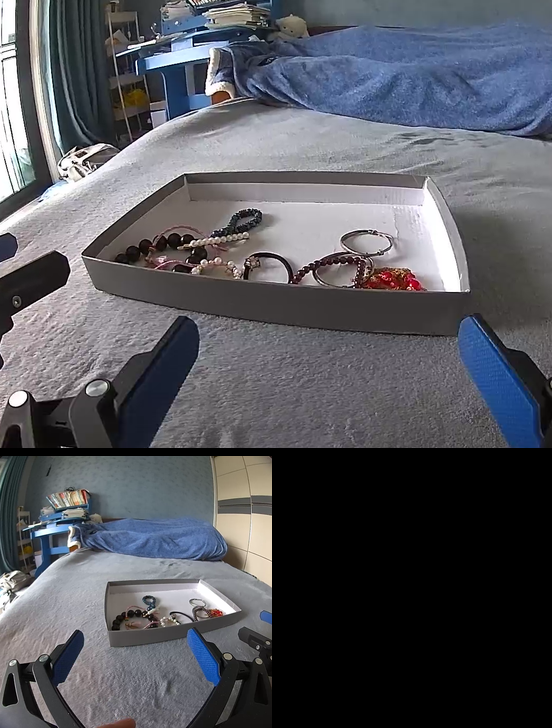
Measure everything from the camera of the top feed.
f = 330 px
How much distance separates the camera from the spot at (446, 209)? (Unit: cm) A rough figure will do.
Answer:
approx. 25 centimetres
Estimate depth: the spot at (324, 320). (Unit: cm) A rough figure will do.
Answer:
approx. 19 centimetres
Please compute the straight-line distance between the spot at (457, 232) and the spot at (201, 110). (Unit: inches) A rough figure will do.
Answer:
approx. 32 inches
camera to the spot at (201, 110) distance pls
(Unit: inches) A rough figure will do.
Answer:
approx. 35 inches
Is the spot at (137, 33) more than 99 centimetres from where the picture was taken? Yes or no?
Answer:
yes
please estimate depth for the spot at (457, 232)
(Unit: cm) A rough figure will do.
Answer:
approx. 22 centimetres
